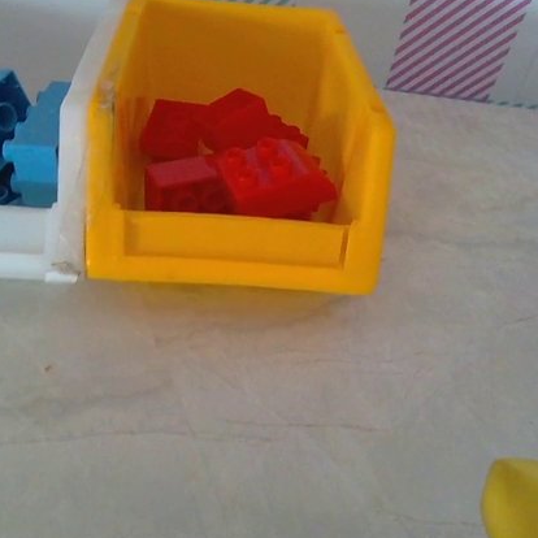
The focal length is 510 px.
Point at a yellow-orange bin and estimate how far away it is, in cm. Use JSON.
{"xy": [178, 48], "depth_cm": 29.4}
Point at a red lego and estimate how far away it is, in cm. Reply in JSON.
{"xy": [273, 178], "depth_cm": 22.4}
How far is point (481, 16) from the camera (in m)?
0.391
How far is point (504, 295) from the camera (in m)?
0.254
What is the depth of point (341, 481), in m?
0.182
